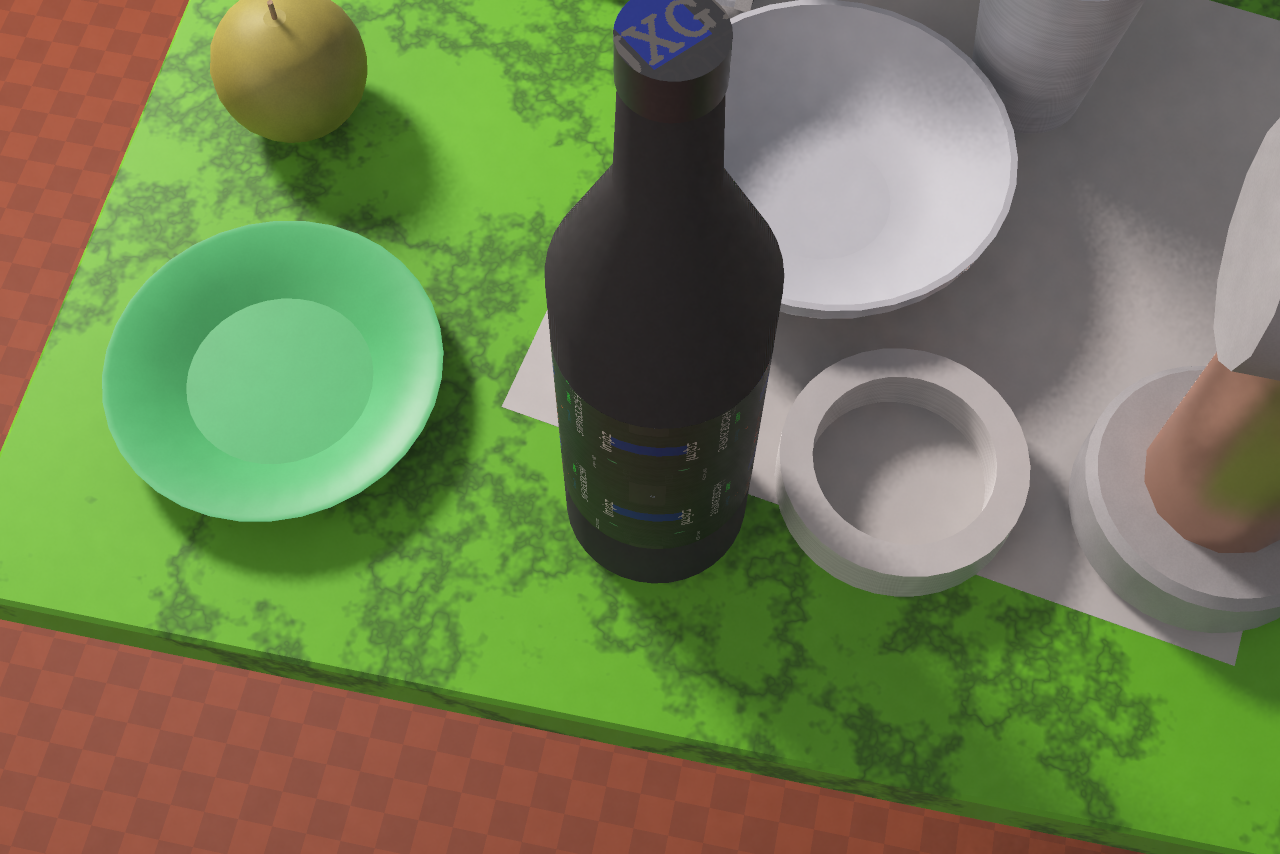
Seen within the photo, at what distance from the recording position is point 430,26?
2.525 ft

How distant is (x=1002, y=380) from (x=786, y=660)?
16.2cm

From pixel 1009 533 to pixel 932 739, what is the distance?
0.090 metres

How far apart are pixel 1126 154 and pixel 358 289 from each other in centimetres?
36.4

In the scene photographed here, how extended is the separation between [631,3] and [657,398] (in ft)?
0.452

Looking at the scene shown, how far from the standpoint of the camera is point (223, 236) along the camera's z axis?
2.283ft

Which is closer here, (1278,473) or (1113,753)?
(1278,473)

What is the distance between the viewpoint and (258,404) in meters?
0.676

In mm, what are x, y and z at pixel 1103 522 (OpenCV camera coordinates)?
(185, 38, 623)

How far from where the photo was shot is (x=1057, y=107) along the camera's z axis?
0.723 meters

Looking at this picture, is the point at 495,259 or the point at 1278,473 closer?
the point at 1278,473

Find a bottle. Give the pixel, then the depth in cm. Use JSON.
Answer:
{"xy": [663, 311], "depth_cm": 46.1}

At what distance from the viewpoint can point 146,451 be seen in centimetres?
65.4

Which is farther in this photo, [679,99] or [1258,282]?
[1258,282]

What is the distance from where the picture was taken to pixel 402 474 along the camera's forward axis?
2.187 feet

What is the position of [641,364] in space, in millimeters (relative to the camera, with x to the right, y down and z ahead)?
(0, -19, 475)

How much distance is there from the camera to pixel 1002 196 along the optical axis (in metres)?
0.682

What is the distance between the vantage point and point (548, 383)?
685mm
